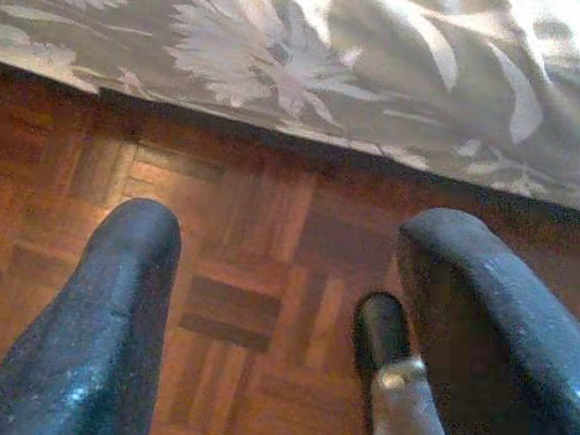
* **sensor-to-parquet floor located at (228, 280) distance (millimeters):** 681
* **Euclidean pixel (312, 279)–the parquet floor located at (228, 280) (millimeters):** 115
* **pixel (405, 140) distance to camera (millimeters):** 438
* **proximity winner pixel (305, 307) vs pixel (426, 243):** pixel (426, 243)
* **pixel (312, 279) to pixel (345, 65) depth separation (millimeters):** 347
* **pixel (305, 307) to pixel (426, 243) dist (millimeters):** 601
* **pixel (347, 226) depth from viewpoint (millimeters):** 682
